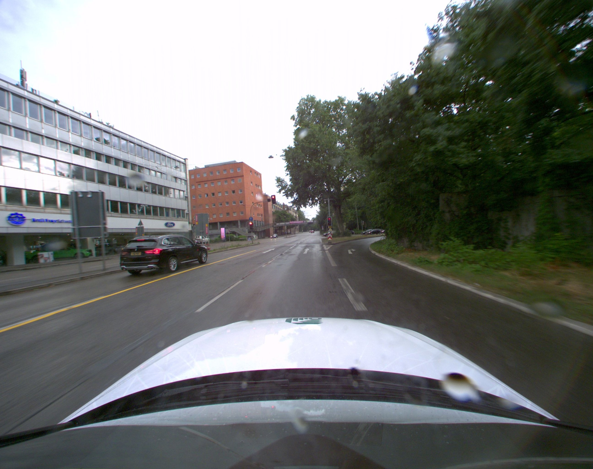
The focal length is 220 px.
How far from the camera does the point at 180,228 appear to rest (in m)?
39.8

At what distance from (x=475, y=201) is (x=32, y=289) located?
671 inches

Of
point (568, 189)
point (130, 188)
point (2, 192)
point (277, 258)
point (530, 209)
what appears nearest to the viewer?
point (568, 189)

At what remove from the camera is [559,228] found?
6.86m

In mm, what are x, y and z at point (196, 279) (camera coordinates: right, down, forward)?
(-3603, 1580, 7652)

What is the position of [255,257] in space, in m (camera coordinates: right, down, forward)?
(-2.97, 1.55, 14.53)

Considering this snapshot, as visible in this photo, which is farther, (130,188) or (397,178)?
(130,188)

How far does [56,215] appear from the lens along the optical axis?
75.5 feet

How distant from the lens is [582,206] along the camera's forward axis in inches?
261

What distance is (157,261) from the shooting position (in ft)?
28.8

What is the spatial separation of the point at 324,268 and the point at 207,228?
1446 cm

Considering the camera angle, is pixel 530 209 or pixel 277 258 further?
pixel 277 258

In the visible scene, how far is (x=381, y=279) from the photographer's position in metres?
6.91

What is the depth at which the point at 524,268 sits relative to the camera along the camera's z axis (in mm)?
5528

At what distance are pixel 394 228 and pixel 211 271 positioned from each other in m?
12.7

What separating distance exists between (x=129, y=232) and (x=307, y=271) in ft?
107

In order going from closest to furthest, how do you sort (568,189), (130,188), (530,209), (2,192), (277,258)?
(568,189) → (530,209) → (277,258) → (2,192) → (130,188)

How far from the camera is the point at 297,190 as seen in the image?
133 ft

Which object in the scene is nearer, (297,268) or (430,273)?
(430,273)

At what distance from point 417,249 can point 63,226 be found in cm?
3402

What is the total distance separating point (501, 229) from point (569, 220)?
3.46 meters

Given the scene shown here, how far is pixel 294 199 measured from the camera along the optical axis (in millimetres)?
39370

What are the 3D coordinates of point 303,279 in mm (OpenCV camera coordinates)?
(88, 1478, 7109)
